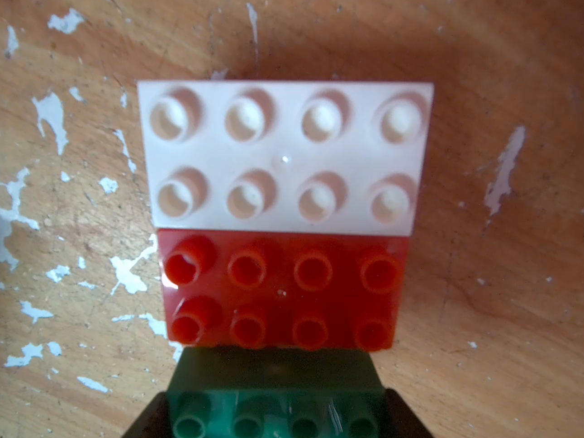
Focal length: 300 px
> lateral/vertical alignment correction for the red studded plastic brick near <254, 290>
Round it. Write numbers in words.
Left: one centimetre, then up: four centimetres
> What tool-frame translation puts the tip on the white studded plastic brick near <266, 156>? Round it. Write numbers in words.
Left: zero centimetres, then up: seven centimetres, then forward: one centimetre
> From the tips of the fingers, how far is it to the dark green lego brick near <273, 411>? Round it. Write numbers in words.
One centimetre
